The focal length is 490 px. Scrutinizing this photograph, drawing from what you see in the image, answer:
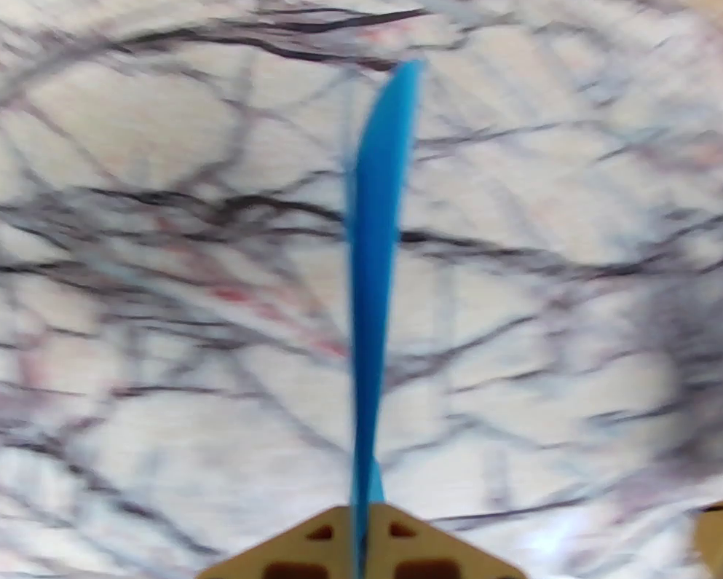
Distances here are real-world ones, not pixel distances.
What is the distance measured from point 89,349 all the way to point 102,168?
89mm

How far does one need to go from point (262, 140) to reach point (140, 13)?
122 mm

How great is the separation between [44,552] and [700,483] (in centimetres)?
37.6

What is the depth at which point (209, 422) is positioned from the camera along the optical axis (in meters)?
0.202

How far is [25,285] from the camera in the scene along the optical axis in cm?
19.9

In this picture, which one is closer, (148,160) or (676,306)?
(148,160)

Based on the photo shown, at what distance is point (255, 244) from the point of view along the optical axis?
216 mm

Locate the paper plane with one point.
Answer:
(373, 253)

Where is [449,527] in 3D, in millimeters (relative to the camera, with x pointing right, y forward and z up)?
(41, 206, -112)

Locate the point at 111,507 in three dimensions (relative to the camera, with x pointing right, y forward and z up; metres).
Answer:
(-0.118, 0.189, -0.103)

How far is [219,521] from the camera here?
0.639 feet

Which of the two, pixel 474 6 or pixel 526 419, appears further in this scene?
pixel 474 6

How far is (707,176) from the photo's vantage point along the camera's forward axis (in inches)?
10.10

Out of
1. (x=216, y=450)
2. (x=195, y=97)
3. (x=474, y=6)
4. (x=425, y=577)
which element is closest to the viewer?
(x=425, y=577)

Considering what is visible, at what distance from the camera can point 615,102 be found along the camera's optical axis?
0.254 metres

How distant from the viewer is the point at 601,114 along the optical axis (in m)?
0.251

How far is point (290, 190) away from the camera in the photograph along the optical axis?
222mm

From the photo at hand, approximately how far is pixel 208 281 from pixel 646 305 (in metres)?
0.229
